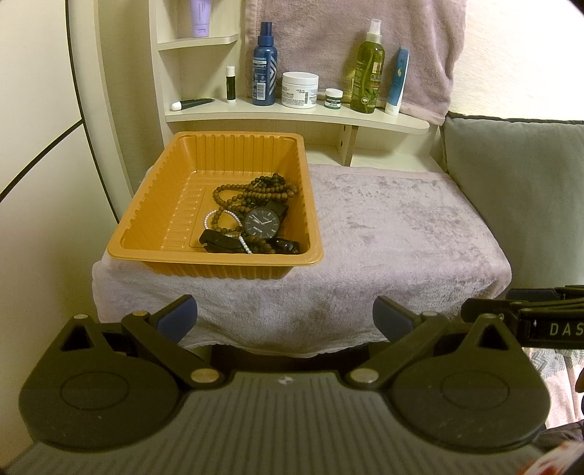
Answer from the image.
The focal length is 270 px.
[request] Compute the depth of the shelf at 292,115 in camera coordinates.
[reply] 420 mm
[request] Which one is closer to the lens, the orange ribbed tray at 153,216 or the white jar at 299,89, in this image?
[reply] the orange ribbed tray
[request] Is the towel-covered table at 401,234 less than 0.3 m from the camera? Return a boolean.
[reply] false
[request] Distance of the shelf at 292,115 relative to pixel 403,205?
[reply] 234 mm
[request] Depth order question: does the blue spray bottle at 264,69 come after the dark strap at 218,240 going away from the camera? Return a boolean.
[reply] true
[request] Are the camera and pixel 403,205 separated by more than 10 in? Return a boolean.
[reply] true
